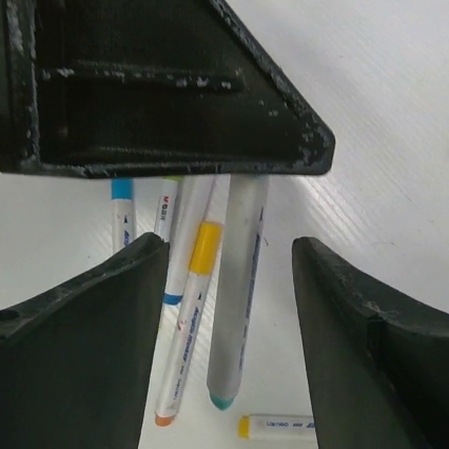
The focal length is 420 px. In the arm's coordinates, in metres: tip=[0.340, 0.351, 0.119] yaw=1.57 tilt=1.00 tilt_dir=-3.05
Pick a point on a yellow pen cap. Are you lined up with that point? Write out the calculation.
Yellow pen cap: pixel (201, 264)
Going straight down, the gripper lands at: (228, 244)
Gap right in the picture ~ -0.032 m
Gap up in the picture ~ -0.011 m
Picture right, in the arm's axes = (cos(yaw), sin(yaw)) = (cos(1.57), sin(1.57)) = (0.001, 1.000)
Picture up, in the arm's axes = (-sin(yaw), cos(yaw)) = (-1.000, 0.001)
Move = gap right * picture right + gap up * picture up = -0.032 * (0.001, 1.000) + (-0.011) * (-1.000, 0.001) = (0.011, -0.032) m
Target = tip + move = (0.340, 0.351) + (0.011, -0.032) = (0.351, 0.319) m
Distance to move = sqrt(0.011**2 + (-0.032)**2) = 0.034 m
Lined up (within 0.02 m)? 0.034 >= 0.02, so no
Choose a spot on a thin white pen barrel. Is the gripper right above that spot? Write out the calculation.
Thin white pen barrel: pixel (249, 190)
Going straight down, the gripper lands at: (228, 244)
Gap right in the picture ~ 0.010 m
Gap up in the picture ~ 0.018 m
Picture right, in the arm's axes = (cos(yaw), sin(yaw)) = (cos(1.57), sin(1.57)) = (0.001, 1.000)
Picture up, in the arm's axes = (-sin(yaw), cos(yaw)) = (-1.000, 0.001)
Move = gap right * picture right + gap up * picture up = 0.010 * (0.001, 1.000) + 0.018 * (-1.000, 0.001) = (-0.018, 0.010) m
Target = tip + move = (0.340, 0.351) + (-0.018, 0.010) = (0.322, 0.361) m
Distance to move = sqrt((-0.018)**2 + 0.010**2) = 0.021 m
Lined up (within 0.02 m)? 0.021 >= 0.02, so no
